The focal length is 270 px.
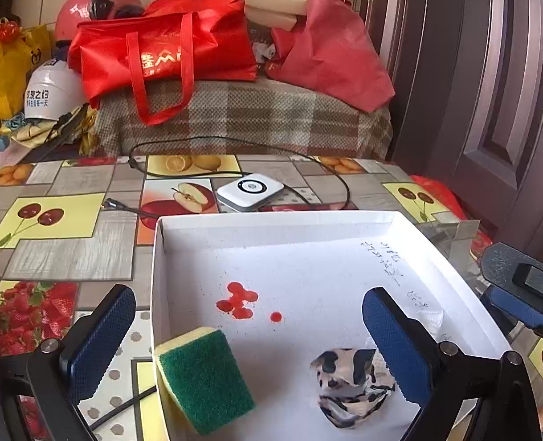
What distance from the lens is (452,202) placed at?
0.685 metres

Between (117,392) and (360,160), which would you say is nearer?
(117,392)

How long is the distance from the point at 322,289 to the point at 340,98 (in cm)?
48.8

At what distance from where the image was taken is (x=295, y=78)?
591 millimetres

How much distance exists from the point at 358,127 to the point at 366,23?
0.413m

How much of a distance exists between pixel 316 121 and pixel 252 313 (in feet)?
1.650

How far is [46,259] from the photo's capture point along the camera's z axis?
8.64 inches

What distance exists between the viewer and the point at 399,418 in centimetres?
15.8

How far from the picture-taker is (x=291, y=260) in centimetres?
28.9

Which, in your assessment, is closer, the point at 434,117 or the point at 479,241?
the point at 479,241

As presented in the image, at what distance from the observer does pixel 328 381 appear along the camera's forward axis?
0.162 metres

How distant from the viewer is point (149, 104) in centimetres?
47.7

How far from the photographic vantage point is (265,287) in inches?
9.89

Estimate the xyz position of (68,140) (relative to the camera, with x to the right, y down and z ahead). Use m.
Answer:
(-0.466, -0.185, 0.489)

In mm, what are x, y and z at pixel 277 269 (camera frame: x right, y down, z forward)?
(6, 49, 275)

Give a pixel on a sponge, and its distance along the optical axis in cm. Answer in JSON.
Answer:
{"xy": [205, 379], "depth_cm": 13.0}

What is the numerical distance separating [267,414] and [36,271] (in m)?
0.256

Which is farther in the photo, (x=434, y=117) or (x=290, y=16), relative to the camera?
(x=434, y=117)
